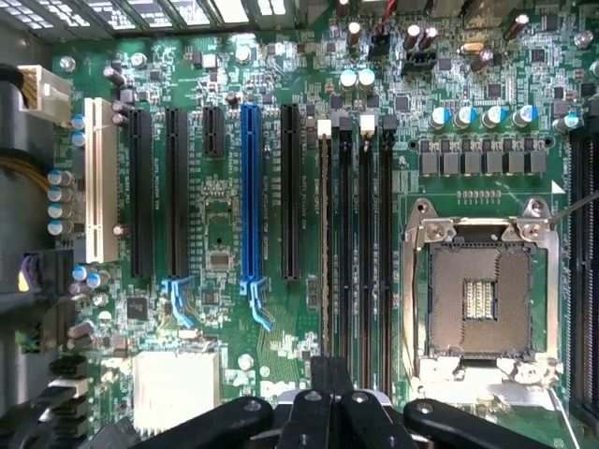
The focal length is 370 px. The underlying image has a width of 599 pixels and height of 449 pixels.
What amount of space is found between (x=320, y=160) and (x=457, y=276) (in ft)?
0.30

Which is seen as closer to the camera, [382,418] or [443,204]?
[382,418]

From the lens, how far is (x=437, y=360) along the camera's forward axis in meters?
0.19

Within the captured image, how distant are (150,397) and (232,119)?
15.6cm

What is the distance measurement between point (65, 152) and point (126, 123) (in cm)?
4.4

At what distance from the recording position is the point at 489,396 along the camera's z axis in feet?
0.59

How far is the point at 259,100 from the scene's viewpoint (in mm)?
198

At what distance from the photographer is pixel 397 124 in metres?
0.19

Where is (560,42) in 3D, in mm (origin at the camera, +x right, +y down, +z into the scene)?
(131, -94, 183)

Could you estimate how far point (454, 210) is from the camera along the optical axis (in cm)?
18.9

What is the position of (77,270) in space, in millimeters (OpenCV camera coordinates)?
(-120, 23, 198)

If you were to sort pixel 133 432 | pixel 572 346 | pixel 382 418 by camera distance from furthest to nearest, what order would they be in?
1. pixel 572 346
2. pixel 133 432
3. pixel 382 418

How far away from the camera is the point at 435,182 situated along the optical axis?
7.45 inches

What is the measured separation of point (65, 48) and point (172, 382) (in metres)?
0.20

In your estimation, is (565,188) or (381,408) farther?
(565,188)

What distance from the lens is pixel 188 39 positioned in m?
0.20

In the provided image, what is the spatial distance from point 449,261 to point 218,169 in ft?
0.43

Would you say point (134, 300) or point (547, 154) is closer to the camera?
point (547, 154)

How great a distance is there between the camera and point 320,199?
7.29 inches

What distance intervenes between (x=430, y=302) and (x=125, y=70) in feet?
0.68

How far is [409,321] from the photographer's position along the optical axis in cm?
19.0

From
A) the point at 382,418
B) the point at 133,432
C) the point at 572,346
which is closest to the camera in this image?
the point at 382,418

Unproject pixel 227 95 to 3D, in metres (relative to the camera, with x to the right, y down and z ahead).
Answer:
(-0.038, -0.071, 0.195)
